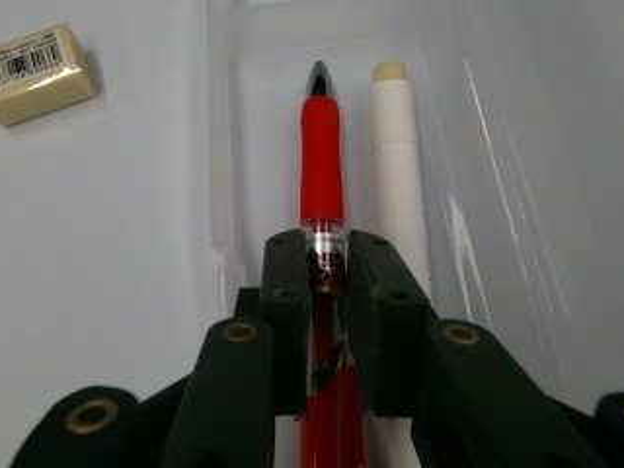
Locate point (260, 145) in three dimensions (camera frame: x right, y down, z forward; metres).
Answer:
(-0.016, -0.028, 0.132)

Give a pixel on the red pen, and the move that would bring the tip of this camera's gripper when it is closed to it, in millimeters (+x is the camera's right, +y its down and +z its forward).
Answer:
[320, 166], offset (1, -22, -15)

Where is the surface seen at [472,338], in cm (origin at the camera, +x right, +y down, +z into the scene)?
(2.4, 1.6, 6.6)

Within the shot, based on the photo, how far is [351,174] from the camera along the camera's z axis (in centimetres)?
12.9

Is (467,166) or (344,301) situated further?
(467,166)

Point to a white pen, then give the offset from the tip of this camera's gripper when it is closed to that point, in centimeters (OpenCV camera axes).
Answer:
(398, 166), offset (2.2, -2.4, 0.2)

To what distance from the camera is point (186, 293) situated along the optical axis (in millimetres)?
116

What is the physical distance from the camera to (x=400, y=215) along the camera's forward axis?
0.111m

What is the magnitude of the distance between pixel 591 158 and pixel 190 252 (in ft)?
0.398

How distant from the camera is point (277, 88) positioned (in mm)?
139

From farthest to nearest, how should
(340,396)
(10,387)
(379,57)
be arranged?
1. (379,57)
2. (10,387)
3. (340,396)

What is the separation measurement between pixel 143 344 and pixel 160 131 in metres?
0.067

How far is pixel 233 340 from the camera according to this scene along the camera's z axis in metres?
0.063

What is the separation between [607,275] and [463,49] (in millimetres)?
82

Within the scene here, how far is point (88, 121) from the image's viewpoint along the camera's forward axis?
0.442 ft

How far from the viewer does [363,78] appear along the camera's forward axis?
0.141 metres

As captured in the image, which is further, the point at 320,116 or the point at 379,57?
the point at 379,57

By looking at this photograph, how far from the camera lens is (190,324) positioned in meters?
0.113

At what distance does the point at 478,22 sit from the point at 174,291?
0.440 ft
